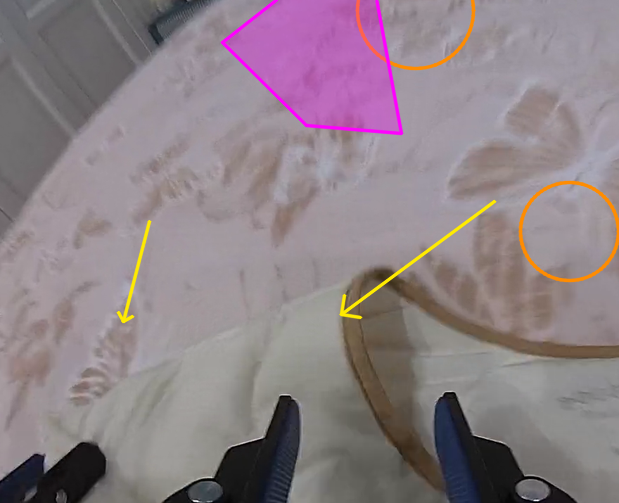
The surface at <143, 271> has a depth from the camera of 11.4 in.
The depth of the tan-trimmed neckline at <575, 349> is 5.4 in.
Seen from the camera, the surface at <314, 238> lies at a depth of 9.3 in.
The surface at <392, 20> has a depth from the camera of 15.7 in.
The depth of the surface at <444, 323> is 6.7 in.
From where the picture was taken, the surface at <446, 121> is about 10.0 in away.
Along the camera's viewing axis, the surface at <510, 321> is 6.3 in out.
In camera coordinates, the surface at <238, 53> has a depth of 20.1 in.
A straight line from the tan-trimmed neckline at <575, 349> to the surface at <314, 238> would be 5.6 in long.
